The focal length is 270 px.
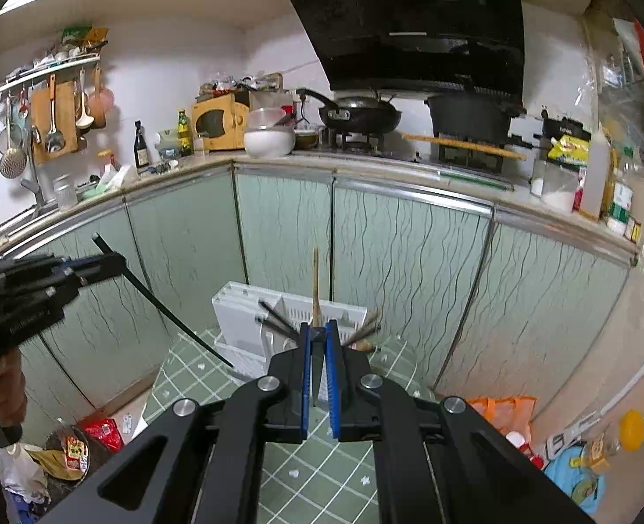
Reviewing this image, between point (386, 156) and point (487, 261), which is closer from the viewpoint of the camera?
point (487, 261)

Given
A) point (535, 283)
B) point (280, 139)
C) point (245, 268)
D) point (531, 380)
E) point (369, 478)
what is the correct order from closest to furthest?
point (369, 478) < point (535, 283) < point (531, 380) < point (280, 139) < point (245, 268)

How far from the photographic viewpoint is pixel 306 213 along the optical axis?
33.51 inches

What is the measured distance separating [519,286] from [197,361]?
76.5cm

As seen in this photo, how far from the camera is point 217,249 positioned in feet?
3.357

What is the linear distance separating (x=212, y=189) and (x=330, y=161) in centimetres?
46.0

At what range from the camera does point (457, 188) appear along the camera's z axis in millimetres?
559

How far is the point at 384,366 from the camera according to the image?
509 millimetres

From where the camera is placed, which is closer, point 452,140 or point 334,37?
point 452,140

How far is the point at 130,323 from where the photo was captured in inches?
29.58

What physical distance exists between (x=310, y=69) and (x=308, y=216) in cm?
94.2

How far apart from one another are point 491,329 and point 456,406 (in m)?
0.709

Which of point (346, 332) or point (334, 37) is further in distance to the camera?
point (334, 37)

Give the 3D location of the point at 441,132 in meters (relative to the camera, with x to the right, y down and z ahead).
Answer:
(0.386, -0.415, 0.732)

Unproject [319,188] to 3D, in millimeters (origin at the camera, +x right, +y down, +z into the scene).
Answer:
(-8, -218, 785)

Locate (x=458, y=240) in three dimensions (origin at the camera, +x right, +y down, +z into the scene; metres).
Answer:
(0.337, -0.055, 0.606)

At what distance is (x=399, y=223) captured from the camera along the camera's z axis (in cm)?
68.5

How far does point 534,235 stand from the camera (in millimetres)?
469

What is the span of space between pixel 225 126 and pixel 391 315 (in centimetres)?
108.7

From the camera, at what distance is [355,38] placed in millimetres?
819

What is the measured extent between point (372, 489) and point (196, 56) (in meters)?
1.867

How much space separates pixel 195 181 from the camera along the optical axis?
847mm

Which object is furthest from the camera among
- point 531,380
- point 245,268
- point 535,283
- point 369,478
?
point 245,268
